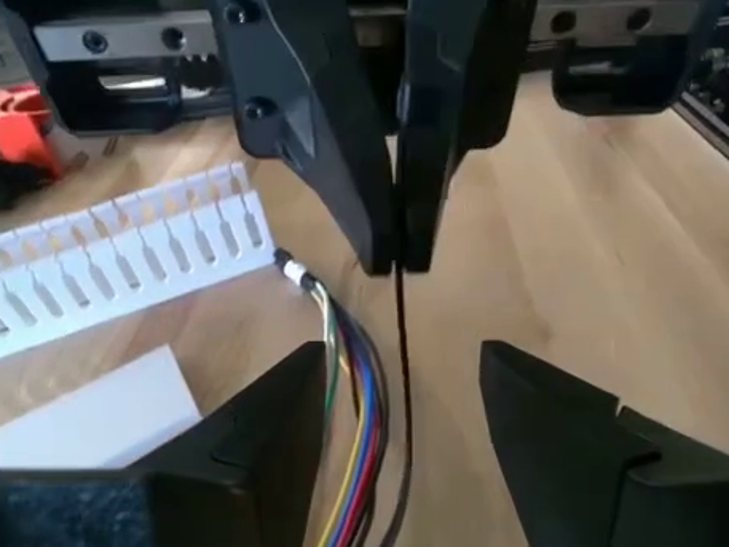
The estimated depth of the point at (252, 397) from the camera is 8cm.
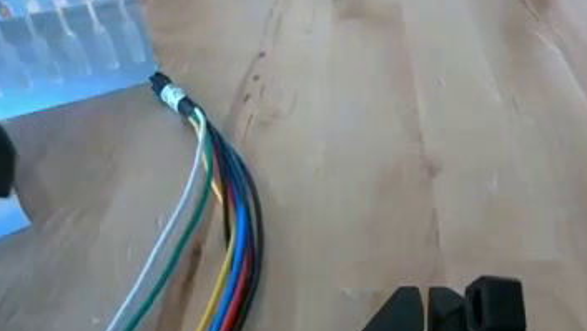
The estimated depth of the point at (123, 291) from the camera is 20cm.
